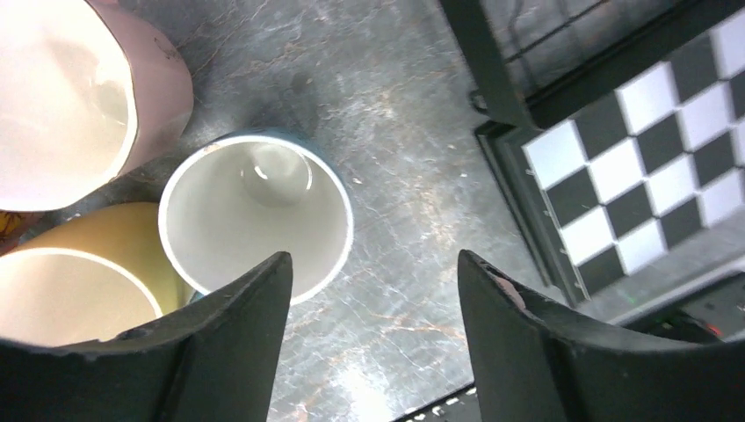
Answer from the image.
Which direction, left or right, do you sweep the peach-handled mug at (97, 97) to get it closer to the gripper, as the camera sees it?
right
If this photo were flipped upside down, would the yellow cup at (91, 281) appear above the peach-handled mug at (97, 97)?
yes
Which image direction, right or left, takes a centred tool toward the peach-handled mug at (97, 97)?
left
